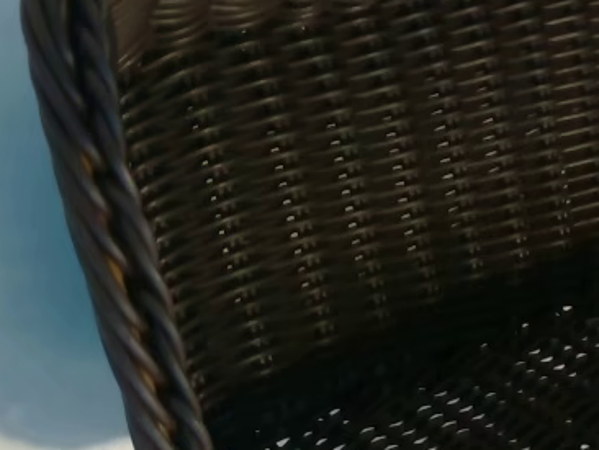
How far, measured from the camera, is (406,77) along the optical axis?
0.924ft

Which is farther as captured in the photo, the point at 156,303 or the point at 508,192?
the point at 508,192

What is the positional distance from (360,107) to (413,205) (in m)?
0.040

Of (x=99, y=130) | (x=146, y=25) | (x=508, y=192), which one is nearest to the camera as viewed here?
(x=99, y=130)

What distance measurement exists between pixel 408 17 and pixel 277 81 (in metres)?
0.050

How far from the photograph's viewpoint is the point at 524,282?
314 mm

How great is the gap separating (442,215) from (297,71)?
0.074 metres

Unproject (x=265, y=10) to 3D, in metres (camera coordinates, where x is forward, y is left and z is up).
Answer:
(0.250, 0.010, 0.063)

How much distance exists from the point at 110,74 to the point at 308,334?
5.52 inches

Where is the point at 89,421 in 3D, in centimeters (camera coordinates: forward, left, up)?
(27.1, 6.7, -6.3)

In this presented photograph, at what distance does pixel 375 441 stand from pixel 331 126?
10.2cm

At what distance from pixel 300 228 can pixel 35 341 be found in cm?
8.9

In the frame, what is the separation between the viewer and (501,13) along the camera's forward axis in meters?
0.292

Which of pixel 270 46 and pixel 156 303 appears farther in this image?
pixel 270 46

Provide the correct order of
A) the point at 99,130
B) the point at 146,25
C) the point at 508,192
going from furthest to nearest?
the point at 508,192 > the point at 146,25 > the point at 99,130

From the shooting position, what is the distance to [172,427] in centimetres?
17.9

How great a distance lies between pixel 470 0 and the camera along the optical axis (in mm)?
286

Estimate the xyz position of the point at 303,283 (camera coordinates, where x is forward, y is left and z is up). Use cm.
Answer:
(27.9, -0.1, -1.9)

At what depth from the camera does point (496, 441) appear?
0.262m

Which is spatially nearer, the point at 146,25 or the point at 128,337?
the point at 128,337

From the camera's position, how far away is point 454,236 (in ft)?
0.984

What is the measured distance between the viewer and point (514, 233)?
31.0 cm

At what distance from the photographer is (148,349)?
0.176 metres
